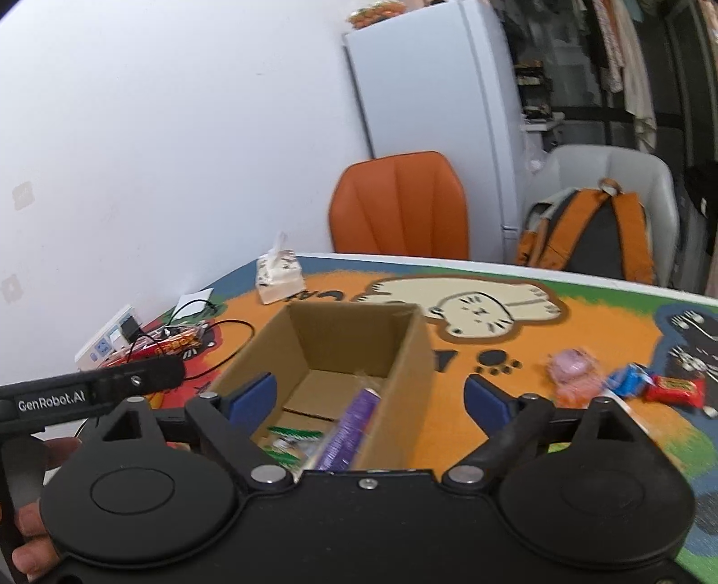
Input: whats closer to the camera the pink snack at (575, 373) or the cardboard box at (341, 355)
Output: The pink snack.
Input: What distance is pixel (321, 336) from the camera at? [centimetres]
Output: 37.7 cm.
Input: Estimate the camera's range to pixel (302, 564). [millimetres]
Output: 36 mm.
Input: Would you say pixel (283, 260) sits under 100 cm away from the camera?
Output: Yes.
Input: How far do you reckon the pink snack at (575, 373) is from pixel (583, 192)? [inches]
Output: 25.5 in.
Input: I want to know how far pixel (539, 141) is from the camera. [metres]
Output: 1.482 m.
